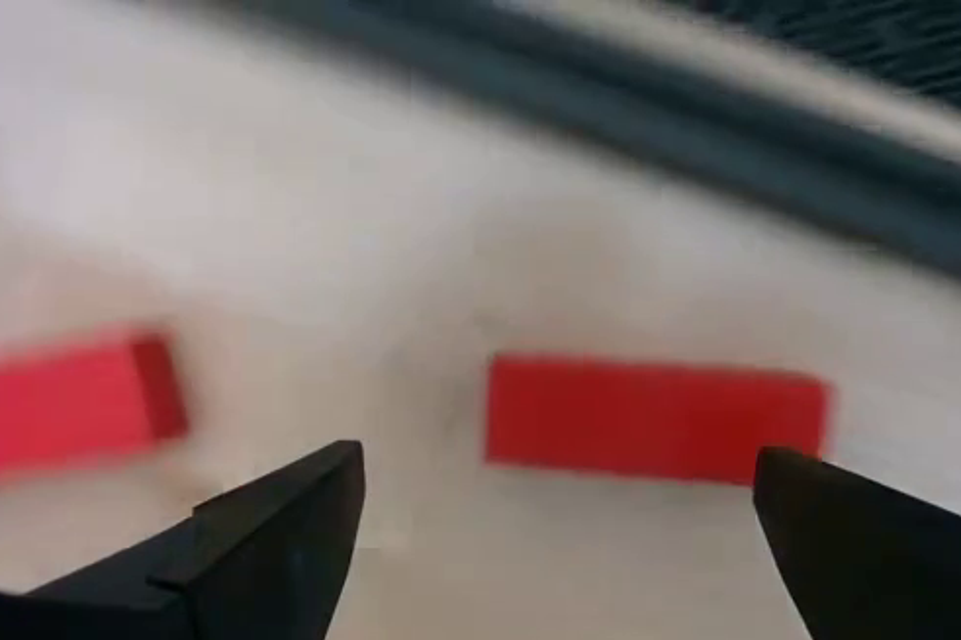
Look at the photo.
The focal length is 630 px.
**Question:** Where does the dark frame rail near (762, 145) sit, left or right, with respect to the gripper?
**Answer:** Right

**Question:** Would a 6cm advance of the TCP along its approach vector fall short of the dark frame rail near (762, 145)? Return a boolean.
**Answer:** False

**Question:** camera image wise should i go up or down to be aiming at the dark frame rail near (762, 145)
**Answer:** Up

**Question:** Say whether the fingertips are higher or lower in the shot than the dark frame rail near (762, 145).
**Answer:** Lower

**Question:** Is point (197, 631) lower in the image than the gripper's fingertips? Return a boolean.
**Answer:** True

